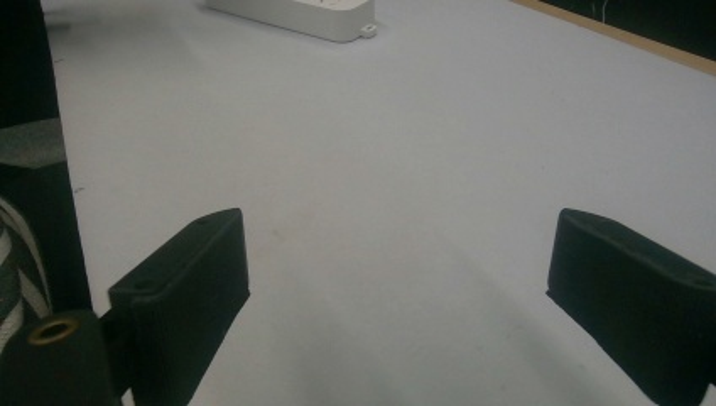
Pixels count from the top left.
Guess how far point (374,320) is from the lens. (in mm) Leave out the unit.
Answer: 161
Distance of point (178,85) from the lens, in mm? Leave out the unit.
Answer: 299
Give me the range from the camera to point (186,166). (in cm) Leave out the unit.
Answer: 22.9
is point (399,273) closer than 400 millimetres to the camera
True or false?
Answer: True
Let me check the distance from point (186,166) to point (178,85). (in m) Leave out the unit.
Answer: 0.109
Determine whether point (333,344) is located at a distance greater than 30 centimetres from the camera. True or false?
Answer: False
